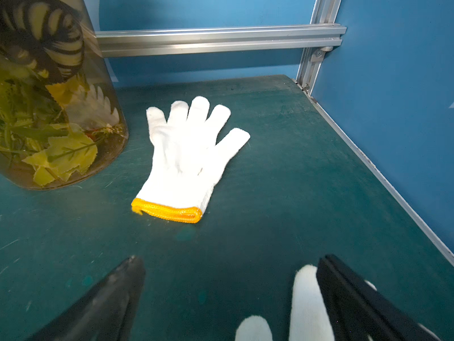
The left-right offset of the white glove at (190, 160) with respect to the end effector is 52 mm left.
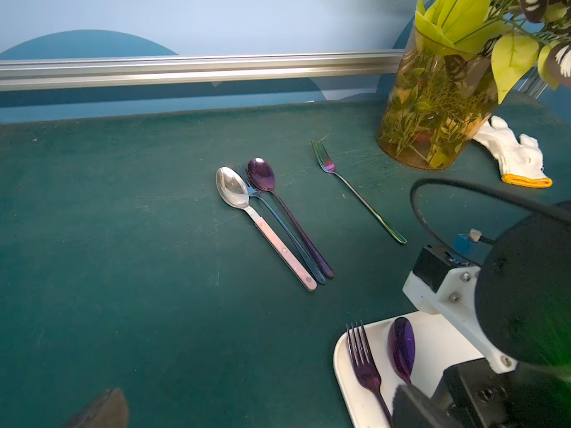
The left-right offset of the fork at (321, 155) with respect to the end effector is 103 mm right.
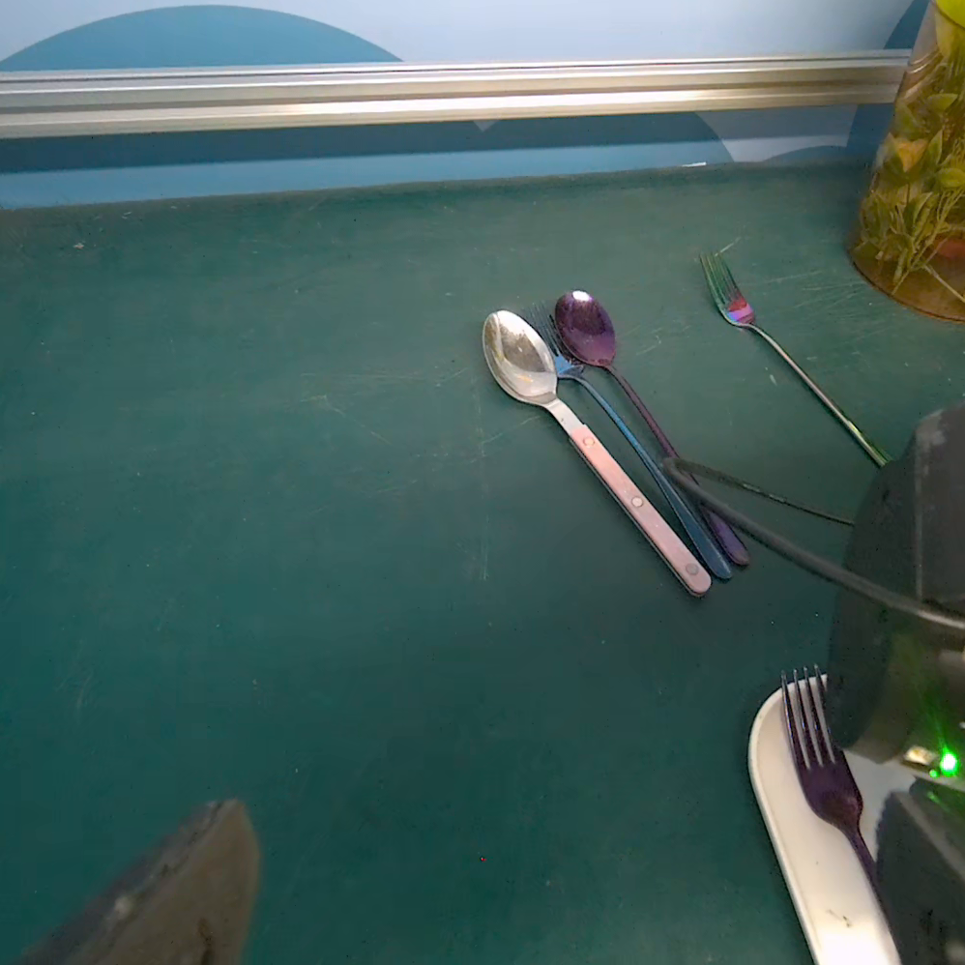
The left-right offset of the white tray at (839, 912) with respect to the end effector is 105 mm right.
